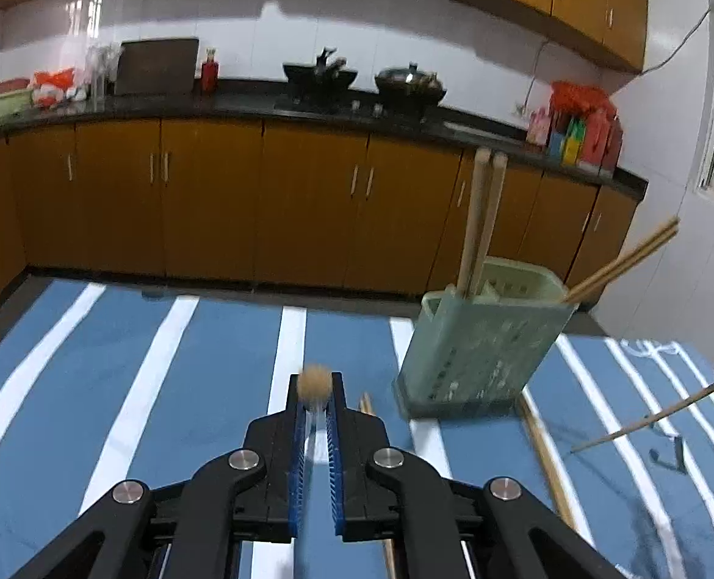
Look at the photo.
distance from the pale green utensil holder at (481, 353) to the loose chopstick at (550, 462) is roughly 0.14 metres
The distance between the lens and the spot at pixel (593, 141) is 1.61 metres.
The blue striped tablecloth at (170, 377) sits 0.32 metres from the camera.
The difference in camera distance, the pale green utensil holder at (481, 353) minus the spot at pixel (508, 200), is -1.20 metres.
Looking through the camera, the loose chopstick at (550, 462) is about 0.31 metres away.
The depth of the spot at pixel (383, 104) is 1.51 metres.
